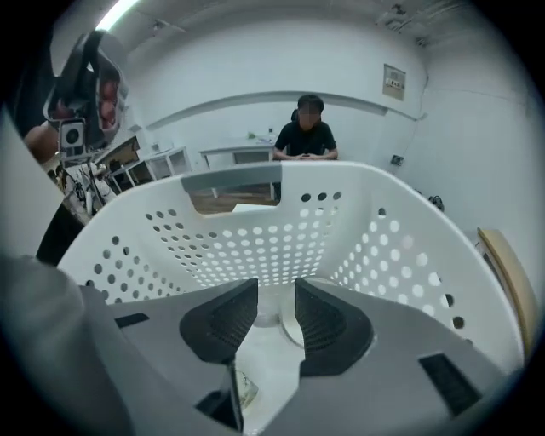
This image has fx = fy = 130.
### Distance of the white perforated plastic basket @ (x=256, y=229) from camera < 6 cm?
no

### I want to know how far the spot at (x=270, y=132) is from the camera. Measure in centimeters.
The spot at (x=270, y=132) sits about 200.8 cm away.

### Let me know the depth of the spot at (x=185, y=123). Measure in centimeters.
The camera is 198.6 cm from the spot at (x=185, y=123).

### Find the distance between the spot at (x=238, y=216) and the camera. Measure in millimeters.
Estimated at 115 mm.

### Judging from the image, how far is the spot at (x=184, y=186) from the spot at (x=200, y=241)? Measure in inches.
Looks like 2.5 in.

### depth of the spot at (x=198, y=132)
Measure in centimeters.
211.6 cm from the camera.

